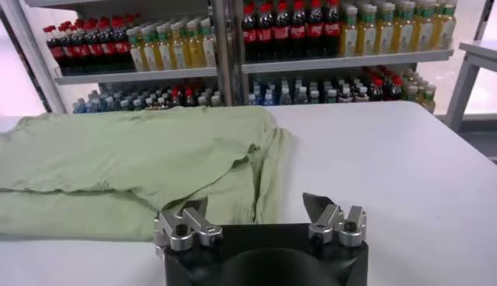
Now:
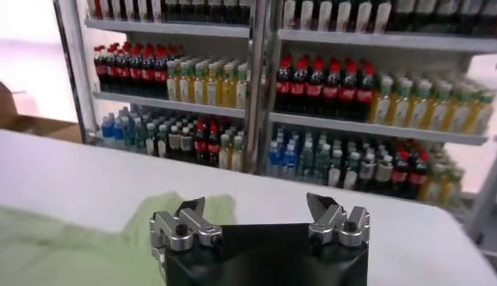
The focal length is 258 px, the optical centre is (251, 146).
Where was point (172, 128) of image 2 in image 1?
[147, 101]
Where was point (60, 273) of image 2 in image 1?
[52, 208]
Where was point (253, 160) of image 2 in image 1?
hidden
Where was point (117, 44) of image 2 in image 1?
[69, 22]
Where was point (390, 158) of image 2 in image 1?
[366, 89]
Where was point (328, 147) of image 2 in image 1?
[304, 89]
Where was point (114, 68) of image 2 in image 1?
[71, 47]
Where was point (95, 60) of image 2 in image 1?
[48, 42]
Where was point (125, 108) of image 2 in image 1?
[94, 91]
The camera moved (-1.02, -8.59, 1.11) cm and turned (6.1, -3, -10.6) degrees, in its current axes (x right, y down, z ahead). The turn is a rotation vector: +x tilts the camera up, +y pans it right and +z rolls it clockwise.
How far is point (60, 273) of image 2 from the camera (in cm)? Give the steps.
In image 1: (52, 208)
Lens distortion: small
Without the rotation = (52, 208) rotated by (-6.1, 3, 10.6) degrees = (58, 198)
Disparity in y = 198 − 273 = -75 px
Pixels from centre = 198 − 146 = 52 px
Depth = (focal length × move down − pixels from centre × move ahead) / disparity = (258 × (-8.59) − 52 × 1.11) / (-75) = (-2216.22 − 57.72) / (-75) = -2273.94 / (-75) = 30.3 cm
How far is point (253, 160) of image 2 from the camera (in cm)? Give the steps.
In image 1: hidden, so can't triangulate
Depth ≈ 123.8 cm
